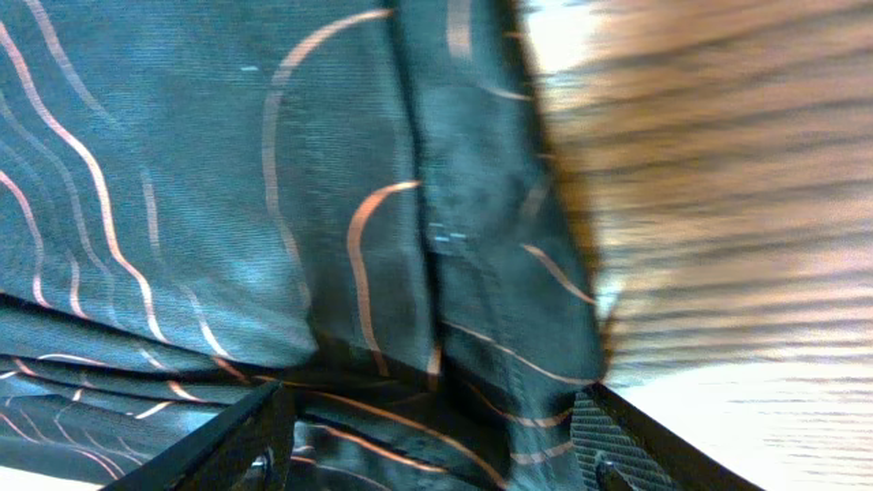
Q: How close are the fingertips to the fabric at <283, 218>, distance-wise? Measure in mm. Digits only.
A: 50
